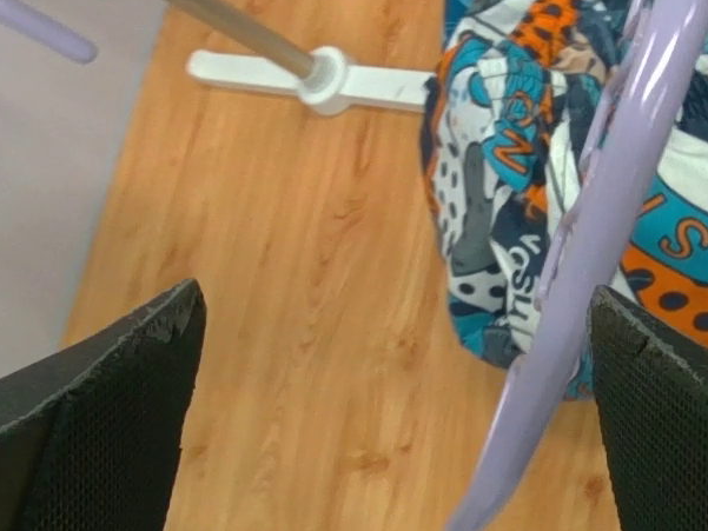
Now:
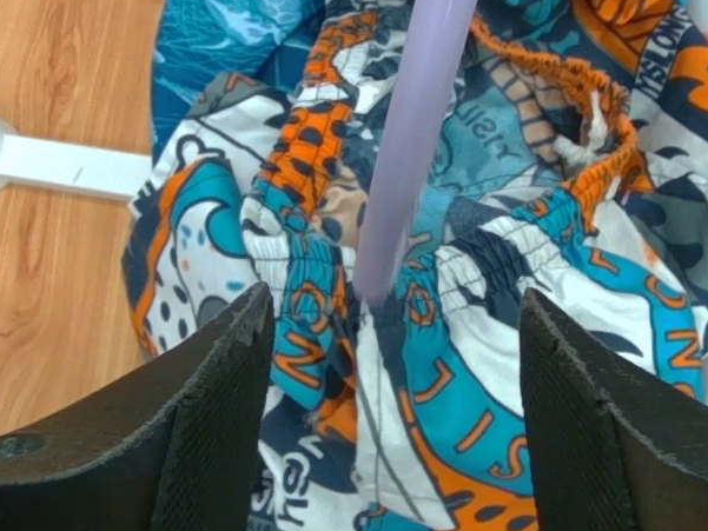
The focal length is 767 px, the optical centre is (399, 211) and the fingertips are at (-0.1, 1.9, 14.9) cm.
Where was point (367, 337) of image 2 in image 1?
[561, 128]
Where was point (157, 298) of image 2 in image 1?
[439, 160]
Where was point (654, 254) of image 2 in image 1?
out of view
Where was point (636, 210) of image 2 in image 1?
out of view
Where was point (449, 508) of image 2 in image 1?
[631, 284]
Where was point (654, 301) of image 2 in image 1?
out of view
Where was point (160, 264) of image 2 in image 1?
[440, 128]
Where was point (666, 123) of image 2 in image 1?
out of view
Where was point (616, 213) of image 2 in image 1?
out of view
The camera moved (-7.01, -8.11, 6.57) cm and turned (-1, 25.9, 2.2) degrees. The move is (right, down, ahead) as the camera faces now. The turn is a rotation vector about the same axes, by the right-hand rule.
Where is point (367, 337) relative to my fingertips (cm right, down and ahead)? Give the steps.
Same point in image 1: (561, 128)
Lens distortion: small
Without the rotation = (561, 128) rotated by (1, -25.9, -2.2) degrees = (205, 114)
Parallax in y = 114 - 337 = -223 px
Pixels from centre = 114 - 211 = -97 px
Depth = (focal length × move down - pixels from centre × move ahead) / parallax = (767 × (-8.11) - (-97) × 6.57) / (-223) = (-6220.37 - (-637.29)) / (-223) = -5583.08 / (-223) = 25.0 cm
Right of the camera = (x - centre x) × depth / focal length = (367 - 399) × 25.0 / 767 = -1.0 cm
Down from the camera = (y - centre y) × depth / focal length = (337 - 211) × 25.0 / 767 = 4.1 cm
Offset = (right, down, depth) - fingertips = (-1.0, 4.1, 25.0) - (-0.1, 1.9, 14.9) = (-0.9, 2.2, 10.1) cm
Would closing now pinch that exact spot? no
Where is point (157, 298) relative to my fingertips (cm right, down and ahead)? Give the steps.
Same point in image 1: (439, 160)
Lens distortion: small
Without the rotation = (439, 160) rotated by (1, -25.9, -2.2) degrees = (72, 147)
Parallax in y = 147 - 298 = -151 px
Pixels from centre = 147 - 211 = -64 px
Depth = (focal length × move down - pixels from centre × move ahead) / parallax = (767 × (-8.11) - (-64) × 6.57) / (-151) = (-6220.37 - (-420.48)) / (-151) = -5799.89 / (-151) = 38.4 cm
Right of the camera = (x - centre x) × depth / focal length = (157 - 399) × 38.4 / 767 = -12.1 cm
Down from the camera = (y - centre y) × depth / focal length = (298 - 211) × 38.4 / 767 = 4.4 cm
Offset = (right, down, depth) - fingertips = (-12.1, 4.4, 38.4) - (-0.1, 1.9, 14.9) = (-12.0, 2.5, 23.5) cm
Would closing now pinch that exact spot? no
